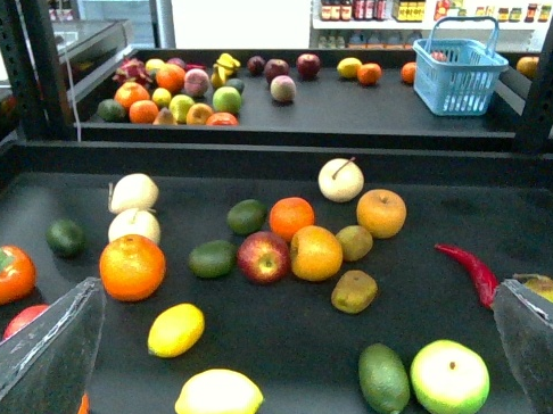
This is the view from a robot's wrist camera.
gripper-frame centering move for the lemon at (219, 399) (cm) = 5.1 left / 37.5 down
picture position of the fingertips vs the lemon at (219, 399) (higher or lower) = higher
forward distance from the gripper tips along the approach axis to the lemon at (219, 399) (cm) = 24.1
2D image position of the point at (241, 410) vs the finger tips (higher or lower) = lower
